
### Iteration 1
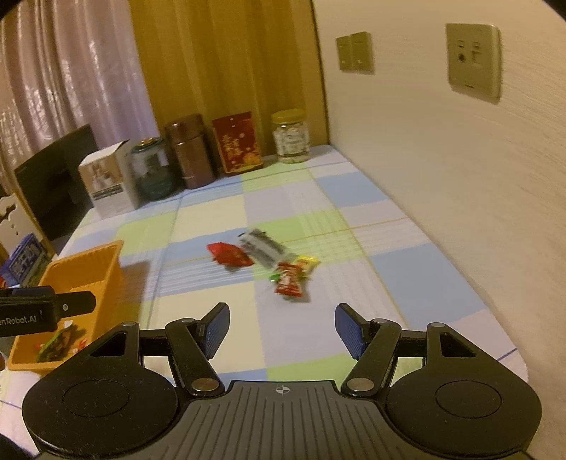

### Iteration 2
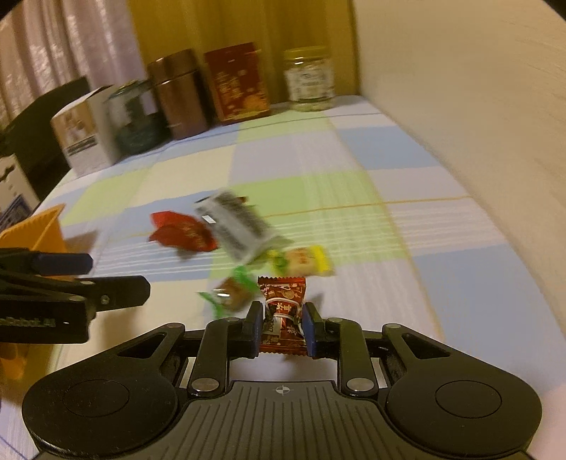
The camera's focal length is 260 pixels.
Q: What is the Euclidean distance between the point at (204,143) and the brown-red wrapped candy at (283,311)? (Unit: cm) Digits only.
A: 43.0
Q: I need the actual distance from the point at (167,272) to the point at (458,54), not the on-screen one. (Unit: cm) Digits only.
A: 40.0
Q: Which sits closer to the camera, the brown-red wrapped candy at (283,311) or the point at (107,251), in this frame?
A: brown-red wrapped candy at (283,311)
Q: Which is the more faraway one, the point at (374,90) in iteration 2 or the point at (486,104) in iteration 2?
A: point at (374,90) in iteration 2
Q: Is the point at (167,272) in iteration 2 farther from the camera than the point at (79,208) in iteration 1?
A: no
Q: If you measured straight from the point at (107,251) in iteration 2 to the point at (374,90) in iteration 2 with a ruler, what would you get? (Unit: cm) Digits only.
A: 57.6
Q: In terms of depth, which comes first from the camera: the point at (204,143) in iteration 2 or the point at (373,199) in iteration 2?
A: point at (373,199) in iteration 2
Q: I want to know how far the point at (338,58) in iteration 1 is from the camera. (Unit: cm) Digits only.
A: 52.7
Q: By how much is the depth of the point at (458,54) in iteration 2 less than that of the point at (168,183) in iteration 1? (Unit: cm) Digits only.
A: 48.3
